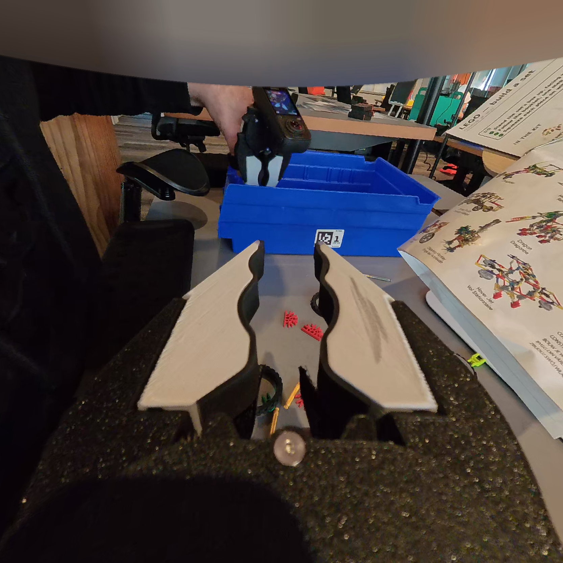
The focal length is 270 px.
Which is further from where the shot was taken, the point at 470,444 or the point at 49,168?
the point at 49,168

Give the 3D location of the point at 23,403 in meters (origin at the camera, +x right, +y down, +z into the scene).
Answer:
(-0.151, 0.071, 0.169)

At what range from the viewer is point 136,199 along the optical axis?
0.452 m

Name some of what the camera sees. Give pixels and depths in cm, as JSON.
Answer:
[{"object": "black tyre", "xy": [269, 385], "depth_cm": 23.5}, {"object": "grey table", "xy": [283, 280], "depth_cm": 35.2}, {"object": "black chair armrest", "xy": [167, 171], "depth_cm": 37.2}, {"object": "open instruction booklet", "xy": [530, 265], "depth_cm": 16.6}, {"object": "bin", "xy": [319, 220], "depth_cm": 36.1}]

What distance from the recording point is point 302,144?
33.2 cm

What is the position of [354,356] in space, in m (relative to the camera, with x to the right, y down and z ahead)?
(0.020, 0.020, 0.074)

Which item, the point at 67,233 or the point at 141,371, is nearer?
the point at 141,371

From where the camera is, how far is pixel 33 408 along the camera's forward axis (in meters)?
0.176

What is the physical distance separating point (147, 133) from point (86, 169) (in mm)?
3727

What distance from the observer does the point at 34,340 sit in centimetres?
18.3

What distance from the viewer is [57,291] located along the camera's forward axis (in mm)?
211

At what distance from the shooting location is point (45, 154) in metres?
0.213

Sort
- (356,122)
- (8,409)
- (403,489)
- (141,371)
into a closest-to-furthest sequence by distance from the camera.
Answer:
(403,489), (141,371), (8,409), (356,122)

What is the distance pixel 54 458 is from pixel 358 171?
56.5 centimetres

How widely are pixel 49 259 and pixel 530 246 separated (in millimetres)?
333

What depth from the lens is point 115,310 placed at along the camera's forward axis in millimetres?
257

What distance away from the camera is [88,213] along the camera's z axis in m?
0.641

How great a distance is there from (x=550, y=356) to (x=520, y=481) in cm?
12.5
